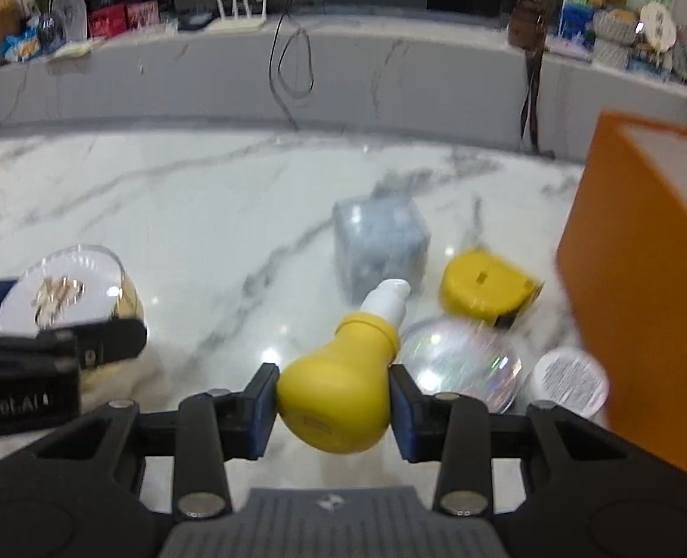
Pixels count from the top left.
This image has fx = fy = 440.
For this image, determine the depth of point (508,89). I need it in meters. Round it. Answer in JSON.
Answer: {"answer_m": 1.15}
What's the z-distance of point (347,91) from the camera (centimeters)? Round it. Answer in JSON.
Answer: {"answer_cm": 128}
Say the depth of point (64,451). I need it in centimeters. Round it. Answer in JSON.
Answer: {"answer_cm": 7}
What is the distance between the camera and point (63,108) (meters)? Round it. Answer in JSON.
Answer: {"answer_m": 1.59}
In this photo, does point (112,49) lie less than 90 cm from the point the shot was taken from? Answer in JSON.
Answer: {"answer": false}
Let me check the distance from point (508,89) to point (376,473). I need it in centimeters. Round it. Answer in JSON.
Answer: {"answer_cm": 123}
